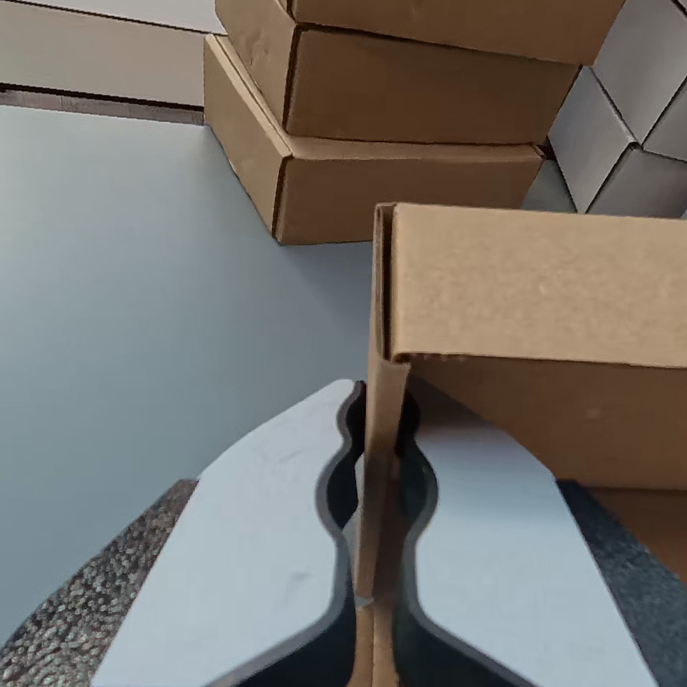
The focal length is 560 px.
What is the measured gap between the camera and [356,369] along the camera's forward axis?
23.7cm

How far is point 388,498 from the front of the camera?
0.491ft

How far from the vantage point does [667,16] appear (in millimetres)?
320

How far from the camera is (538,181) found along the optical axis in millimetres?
393

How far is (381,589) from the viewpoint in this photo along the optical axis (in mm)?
156

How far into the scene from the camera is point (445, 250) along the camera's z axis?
0.330 feet

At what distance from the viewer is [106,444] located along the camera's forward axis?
18.7 cm
